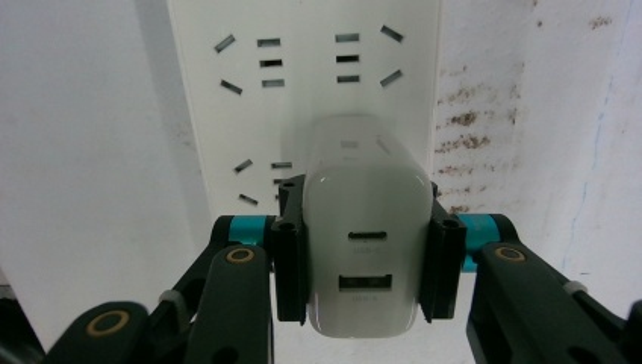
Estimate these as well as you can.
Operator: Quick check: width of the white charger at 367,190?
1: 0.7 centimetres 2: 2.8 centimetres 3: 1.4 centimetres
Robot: 2
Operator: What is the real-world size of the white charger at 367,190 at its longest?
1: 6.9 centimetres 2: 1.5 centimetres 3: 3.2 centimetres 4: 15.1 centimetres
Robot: 1
